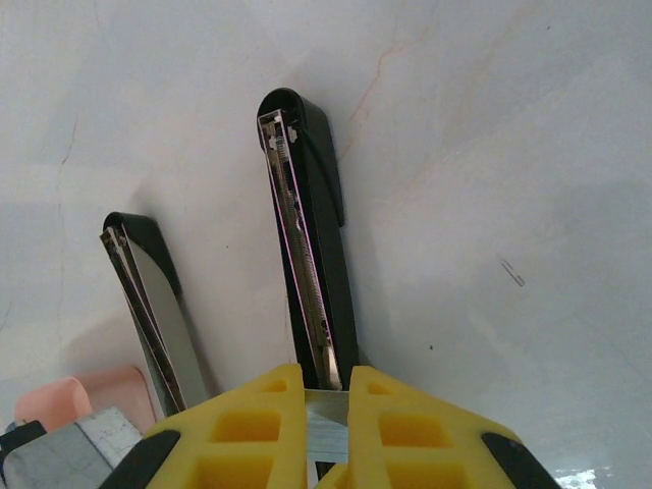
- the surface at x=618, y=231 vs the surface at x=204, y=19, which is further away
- The surface at x=204, y=19.
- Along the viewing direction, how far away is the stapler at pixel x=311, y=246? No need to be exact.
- Approx. 17 cm.
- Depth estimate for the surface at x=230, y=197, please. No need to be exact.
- Approx. 23 cm.
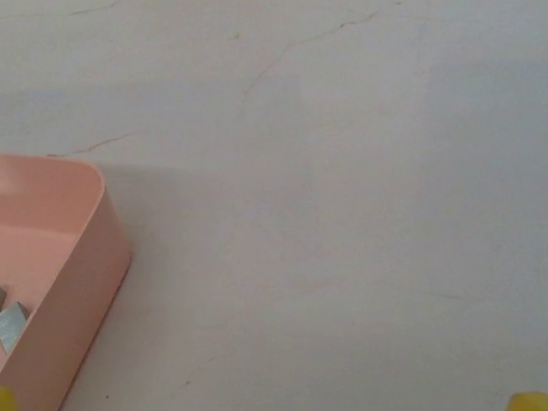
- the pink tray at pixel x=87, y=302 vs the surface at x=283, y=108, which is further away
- The surface at x=283, y=108.
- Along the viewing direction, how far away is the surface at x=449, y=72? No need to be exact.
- Approx. 26 cm.
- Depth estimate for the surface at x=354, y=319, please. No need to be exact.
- Approx. 17 cm.
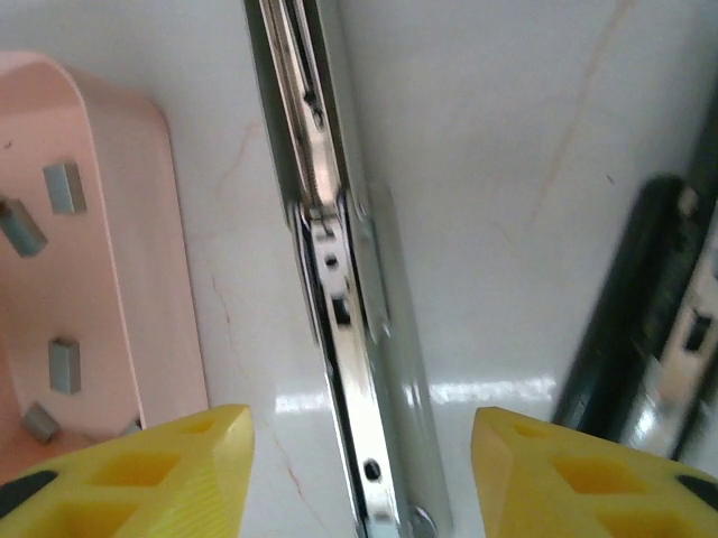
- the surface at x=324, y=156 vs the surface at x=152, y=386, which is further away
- The surface at x=152, y=386.
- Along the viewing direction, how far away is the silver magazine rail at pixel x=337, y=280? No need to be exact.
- Approx. 13 cm.
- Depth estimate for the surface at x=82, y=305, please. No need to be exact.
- Approx. 20 cm.
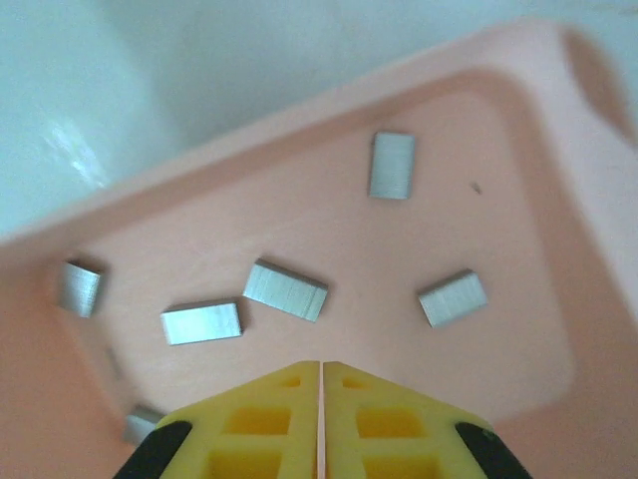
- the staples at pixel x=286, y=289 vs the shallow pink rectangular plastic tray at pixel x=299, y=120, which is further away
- The staples.
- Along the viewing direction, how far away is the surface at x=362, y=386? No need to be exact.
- Approx. 8 cm.
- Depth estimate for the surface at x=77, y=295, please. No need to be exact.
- Approx. 13 cm.
